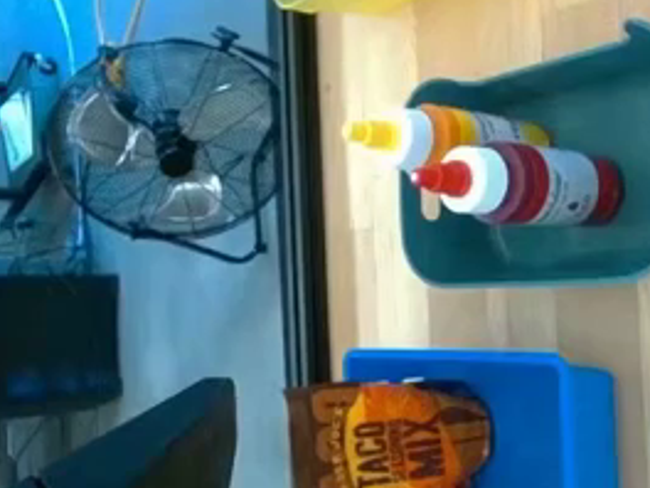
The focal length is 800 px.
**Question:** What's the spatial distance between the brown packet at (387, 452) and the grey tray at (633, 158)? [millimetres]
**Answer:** 187

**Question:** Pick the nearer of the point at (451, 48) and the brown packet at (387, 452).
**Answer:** brown packet at (387, 452)

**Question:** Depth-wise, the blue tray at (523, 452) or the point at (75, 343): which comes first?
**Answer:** blue tray at (523, 452)

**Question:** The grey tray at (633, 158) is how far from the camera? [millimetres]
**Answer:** 368

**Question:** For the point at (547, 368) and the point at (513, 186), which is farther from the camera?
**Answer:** point at (547, 368)

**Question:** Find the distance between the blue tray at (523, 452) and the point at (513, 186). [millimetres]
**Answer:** 165

